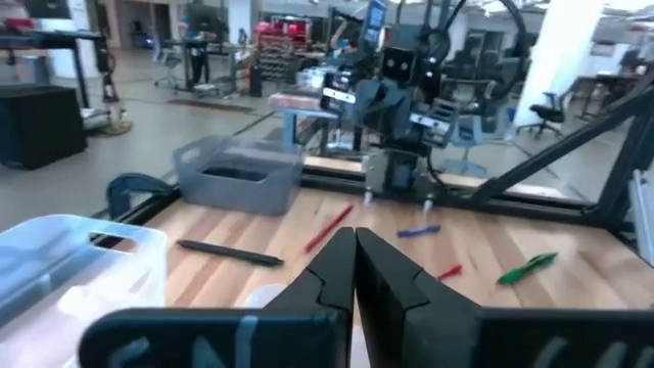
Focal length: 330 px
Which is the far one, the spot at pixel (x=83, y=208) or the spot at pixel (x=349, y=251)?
spot at pixel (x=83, y=208)

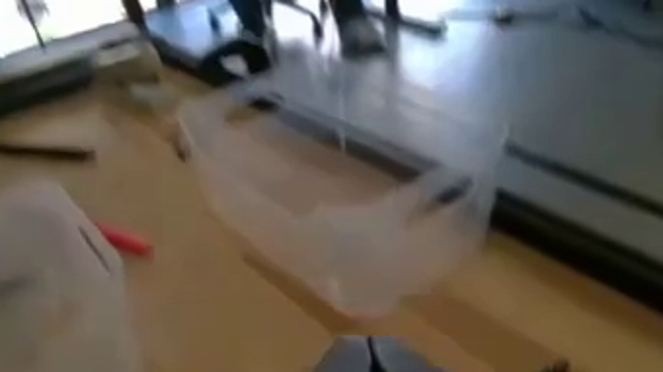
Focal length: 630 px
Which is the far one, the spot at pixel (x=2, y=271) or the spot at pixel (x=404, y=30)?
spot at pixel (x=404, y=30)

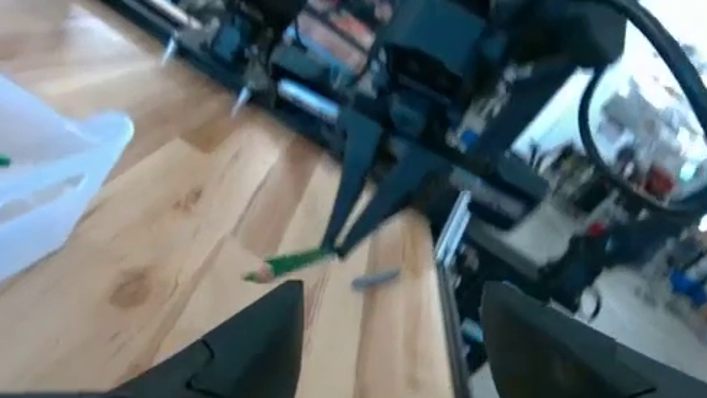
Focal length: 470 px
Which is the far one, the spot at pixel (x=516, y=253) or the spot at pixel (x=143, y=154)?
spot at pixel (x=516, y=253)

